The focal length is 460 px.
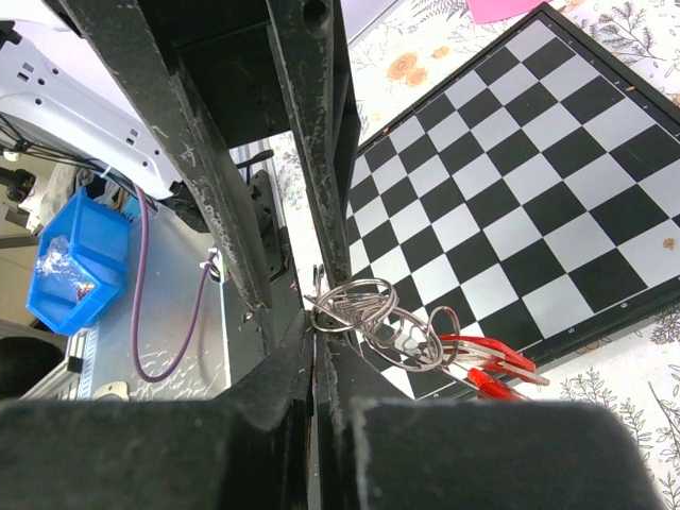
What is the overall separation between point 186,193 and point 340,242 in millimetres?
409

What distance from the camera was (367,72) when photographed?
633 mm

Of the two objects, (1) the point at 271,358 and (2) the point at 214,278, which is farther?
(2) the point at 214,278

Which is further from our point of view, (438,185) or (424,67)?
(424,67)

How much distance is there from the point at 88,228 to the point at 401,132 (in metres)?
0.629

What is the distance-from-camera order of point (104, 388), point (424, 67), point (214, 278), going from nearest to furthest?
point (424, 67) < point (214, 278) < point (104, 388)

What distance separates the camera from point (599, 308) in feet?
1.027

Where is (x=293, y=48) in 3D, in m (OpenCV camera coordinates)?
(-0.013, -0.058, 0.130)

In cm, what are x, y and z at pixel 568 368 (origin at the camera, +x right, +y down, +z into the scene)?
(16.0, 8.0, 32.8)

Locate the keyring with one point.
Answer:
[356,306]

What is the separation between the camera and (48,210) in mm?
1029

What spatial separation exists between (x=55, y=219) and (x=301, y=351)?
38.96 inches

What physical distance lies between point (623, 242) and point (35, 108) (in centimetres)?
50.3

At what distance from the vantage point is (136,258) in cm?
84.2

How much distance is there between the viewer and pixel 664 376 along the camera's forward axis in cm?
29.3

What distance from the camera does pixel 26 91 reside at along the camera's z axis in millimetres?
402

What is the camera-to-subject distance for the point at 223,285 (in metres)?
0.631

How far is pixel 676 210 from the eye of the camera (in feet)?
1.017
